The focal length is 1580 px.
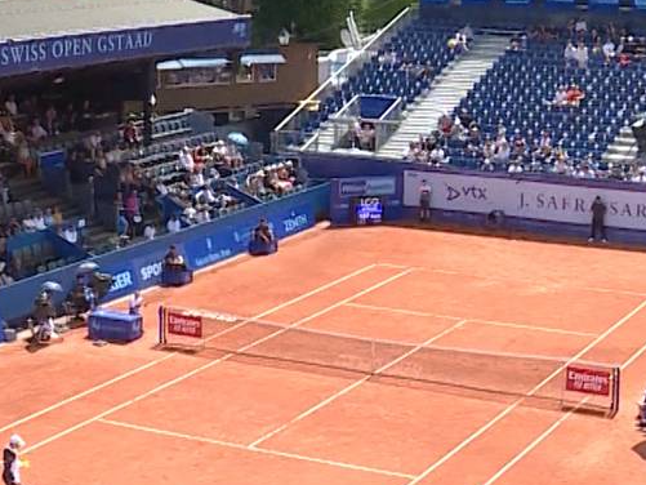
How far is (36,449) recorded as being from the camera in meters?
28.1

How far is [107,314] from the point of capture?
35.7 m

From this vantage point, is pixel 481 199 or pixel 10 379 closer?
pixel 10 379

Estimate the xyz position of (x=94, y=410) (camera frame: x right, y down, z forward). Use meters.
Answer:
(-4.41, 3.25, 30.42)

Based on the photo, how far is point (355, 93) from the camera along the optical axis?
56.9 meters

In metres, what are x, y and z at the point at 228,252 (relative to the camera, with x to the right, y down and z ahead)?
(-2.63, 0.27, 44.20)

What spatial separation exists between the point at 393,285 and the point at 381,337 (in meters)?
5.41

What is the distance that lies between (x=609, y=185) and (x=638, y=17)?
38.7 ft

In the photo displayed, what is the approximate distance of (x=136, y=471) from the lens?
26867 millimetres

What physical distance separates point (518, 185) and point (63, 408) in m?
22.0

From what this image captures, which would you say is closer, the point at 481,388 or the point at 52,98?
the point at 481,388

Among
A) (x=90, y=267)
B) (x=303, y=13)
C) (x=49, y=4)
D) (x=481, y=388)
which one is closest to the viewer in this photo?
(x=481, y=388)

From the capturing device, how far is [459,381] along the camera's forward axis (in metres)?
32.5

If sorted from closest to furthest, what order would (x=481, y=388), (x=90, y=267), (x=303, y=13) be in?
(x=481, y=388)
(x=90, y=267)
(x=303, y=13)

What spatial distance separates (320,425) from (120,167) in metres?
17.8

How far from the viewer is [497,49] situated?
5820 centimetres

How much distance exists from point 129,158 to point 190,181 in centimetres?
195

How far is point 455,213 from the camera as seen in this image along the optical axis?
164ft

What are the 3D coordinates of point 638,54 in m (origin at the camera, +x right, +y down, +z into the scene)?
(11.00, -6.52, 55.92)

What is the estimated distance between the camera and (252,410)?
30.4m

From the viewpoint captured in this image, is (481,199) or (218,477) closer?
(218,477)

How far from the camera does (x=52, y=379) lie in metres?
32.6

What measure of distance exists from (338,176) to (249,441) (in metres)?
23.7
